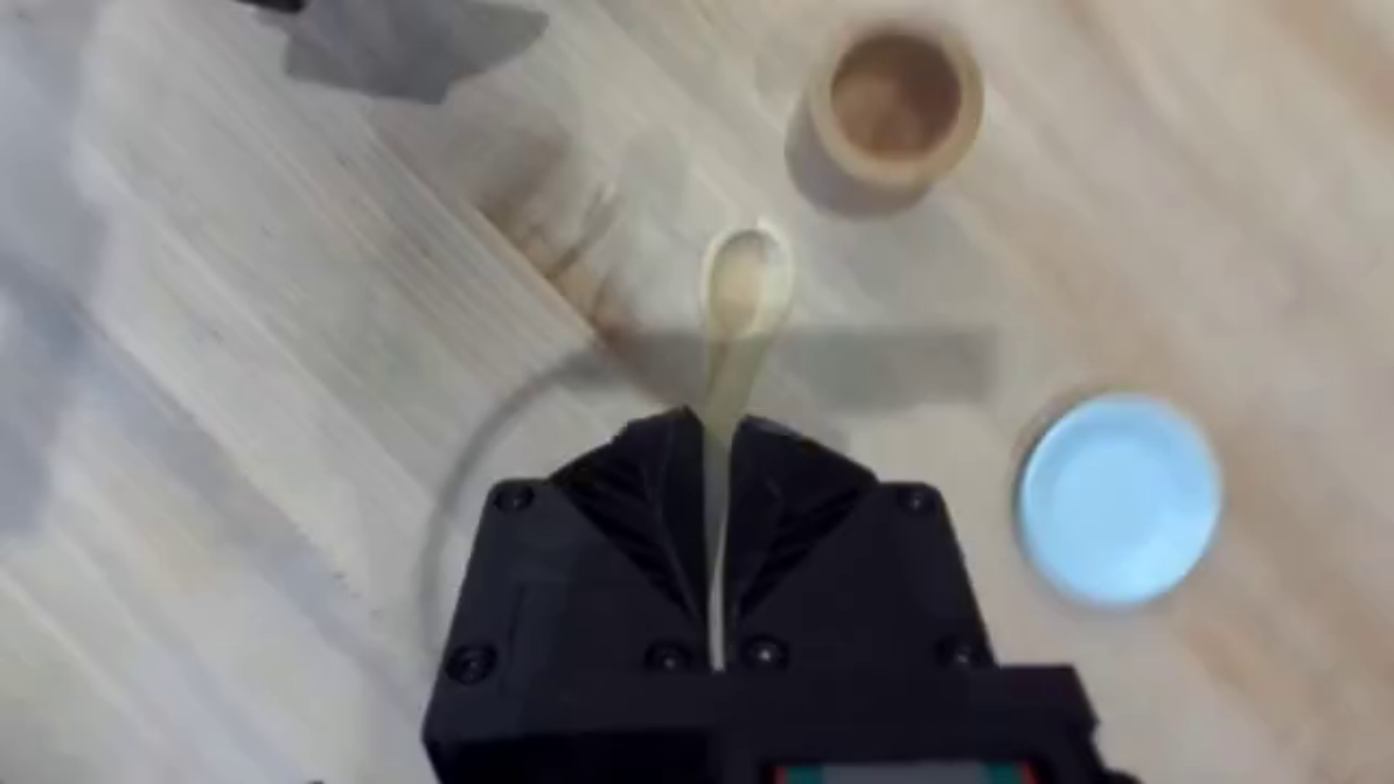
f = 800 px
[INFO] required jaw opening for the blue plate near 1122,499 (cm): 8
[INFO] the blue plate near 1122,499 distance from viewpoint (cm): 32
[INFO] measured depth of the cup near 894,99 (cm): 29
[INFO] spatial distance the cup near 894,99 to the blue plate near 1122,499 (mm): 184
